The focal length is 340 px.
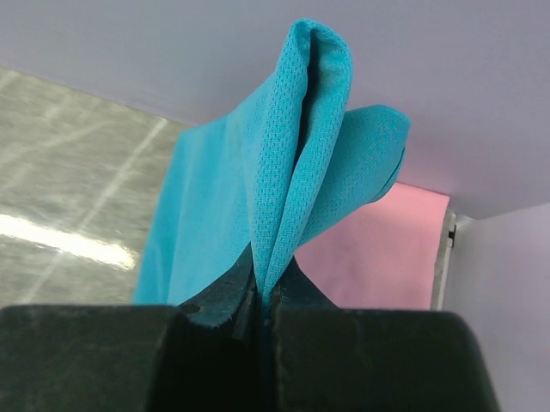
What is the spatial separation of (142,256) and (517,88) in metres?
0.305

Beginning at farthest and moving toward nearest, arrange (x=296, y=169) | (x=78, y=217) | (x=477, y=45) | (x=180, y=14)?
(x=78, y=217) → (x=180, y=14) → (x=477, y=45) → (x=296, y=169)

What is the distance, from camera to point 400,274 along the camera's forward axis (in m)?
0.336

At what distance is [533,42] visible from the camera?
0.513 ft

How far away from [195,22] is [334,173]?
150 mm

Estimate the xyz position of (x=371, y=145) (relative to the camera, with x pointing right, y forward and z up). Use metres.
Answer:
(0.032, 0.120, 0.021)

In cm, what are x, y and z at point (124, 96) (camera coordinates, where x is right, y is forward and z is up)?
(-15.3, 32.5, 10.4)

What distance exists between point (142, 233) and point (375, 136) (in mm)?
261

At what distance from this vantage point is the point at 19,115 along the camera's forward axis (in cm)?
32.1

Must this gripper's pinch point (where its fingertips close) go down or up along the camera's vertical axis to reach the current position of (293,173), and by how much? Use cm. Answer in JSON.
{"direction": "up", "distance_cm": 2.7}

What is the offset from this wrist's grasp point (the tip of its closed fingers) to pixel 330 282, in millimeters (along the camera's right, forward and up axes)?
(52, 172, -56)

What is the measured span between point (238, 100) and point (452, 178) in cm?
20.7

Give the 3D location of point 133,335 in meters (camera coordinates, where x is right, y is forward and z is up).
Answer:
(-0.014, 0.032, -0.013)

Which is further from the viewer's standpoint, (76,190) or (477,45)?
(76,190)

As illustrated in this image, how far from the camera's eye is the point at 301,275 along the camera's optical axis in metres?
0.102

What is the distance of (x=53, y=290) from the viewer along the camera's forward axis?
0.295 m

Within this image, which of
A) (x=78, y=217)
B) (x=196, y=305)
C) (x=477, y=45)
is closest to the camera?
(x=196, y=305)

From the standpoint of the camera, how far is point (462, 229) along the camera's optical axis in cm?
39.4

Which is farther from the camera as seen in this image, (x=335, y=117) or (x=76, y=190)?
(x=76, y=190)

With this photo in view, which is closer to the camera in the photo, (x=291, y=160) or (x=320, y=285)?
(x=291, y=160)

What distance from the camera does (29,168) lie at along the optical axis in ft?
1.025

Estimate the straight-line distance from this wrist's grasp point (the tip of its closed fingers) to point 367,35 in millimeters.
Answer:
123

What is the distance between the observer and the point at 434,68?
18.8cm

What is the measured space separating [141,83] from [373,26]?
8.11 inches

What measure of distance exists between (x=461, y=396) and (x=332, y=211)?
8.9 cm

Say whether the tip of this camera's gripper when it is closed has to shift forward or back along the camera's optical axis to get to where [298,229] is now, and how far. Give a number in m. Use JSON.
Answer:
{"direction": "back", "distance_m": 0.052}

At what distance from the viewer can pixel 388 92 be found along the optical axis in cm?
21.9
